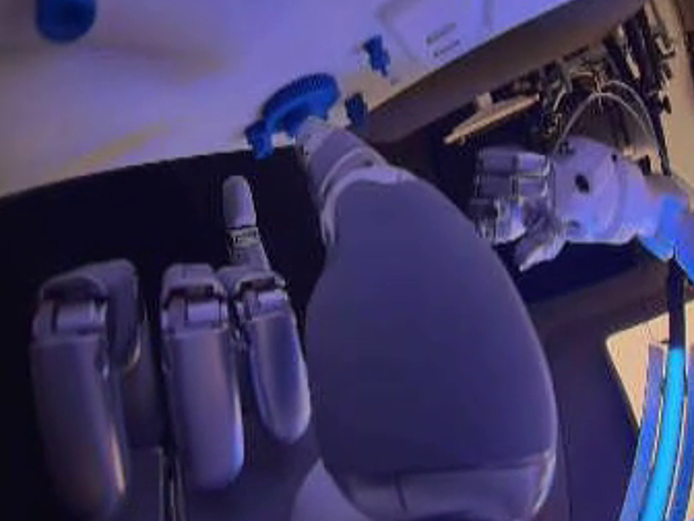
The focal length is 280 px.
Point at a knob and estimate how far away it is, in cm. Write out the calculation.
Location: (292, 114)
Edges: (248, 138), (335, 82)
Span in pixels = √((335 − 248)² + (138 − 82)²) = 103 px
True span ≈ 7.4 cm
Distance from the camera = focal length × true span / span in pixels = 280 × 7.4 / 103 = 20.1 cm
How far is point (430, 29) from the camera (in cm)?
15.3
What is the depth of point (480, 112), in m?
1.26
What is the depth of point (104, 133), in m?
0.11
